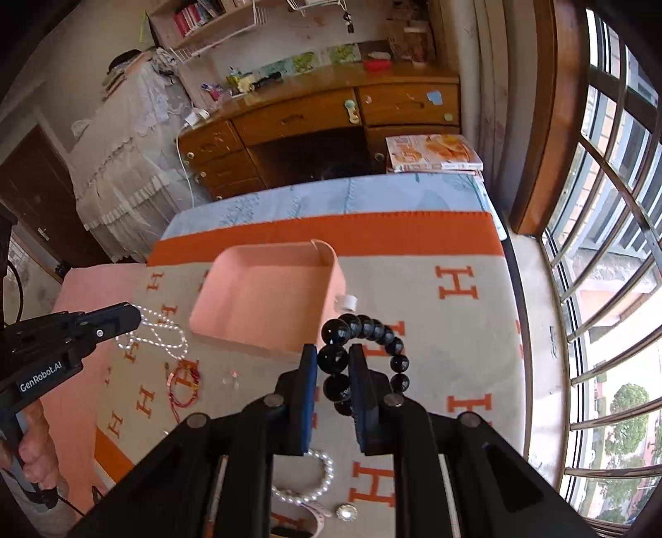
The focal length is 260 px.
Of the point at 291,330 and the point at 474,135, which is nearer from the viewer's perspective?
the point at 291,330

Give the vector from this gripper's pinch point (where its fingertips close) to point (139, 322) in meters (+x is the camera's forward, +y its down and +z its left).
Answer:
(0.003, -0.012, 0.130)

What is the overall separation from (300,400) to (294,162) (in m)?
1.30

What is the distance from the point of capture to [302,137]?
954mm

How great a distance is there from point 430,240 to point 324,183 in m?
0.22

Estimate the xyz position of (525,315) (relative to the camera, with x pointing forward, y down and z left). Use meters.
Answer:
(0.539, 0.084, -0.529)

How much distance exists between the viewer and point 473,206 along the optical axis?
1.039 ft

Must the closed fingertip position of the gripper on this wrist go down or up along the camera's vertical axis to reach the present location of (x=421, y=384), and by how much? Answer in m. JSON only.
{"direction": "down", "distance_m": 0.060}

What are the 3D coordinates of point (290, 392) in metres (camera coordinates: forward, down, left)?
(0.080, 0.036, 0.014)

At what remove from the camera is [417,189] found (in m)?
0.36

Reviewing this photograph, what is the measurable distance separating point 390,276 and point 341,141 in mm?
936

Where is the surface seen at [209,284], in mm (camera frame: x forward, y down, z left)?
(312, -1, 163)

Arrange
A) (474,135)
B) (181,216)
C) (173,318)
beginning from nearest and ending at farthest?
(173,318) < (181,216) < (474,135)

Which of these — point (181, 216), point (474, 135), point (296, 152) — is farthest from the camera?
point (296, 152)

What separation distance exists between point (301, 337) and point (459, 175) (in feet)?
1.18

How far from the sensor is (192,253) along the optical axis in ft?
1.40

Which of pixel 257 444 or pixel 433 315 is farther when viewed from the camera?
pixel 433 315

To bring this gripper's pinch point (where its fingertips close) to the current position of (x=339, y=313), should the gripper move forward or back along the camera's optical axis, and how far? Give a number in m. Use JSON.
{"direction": "forward", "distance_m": 0.140}

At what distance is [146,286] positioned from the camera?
423 millimetres

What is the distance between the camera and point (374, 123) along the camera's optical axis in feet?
2.41

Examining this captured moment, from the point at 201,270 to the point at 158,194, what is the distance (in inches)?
41.64

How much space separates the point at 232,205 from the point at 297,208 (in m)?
0.17

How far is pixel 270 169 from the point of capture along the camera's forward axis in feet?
3.49

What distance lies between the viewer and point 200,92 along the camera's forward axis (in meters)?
0.90

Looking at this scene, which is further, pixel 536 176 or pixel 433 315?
pixel 536 176

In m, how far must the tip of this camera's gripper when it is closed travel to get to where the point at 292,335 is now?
0.16

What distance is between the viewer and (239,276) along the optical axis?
353 millimetres
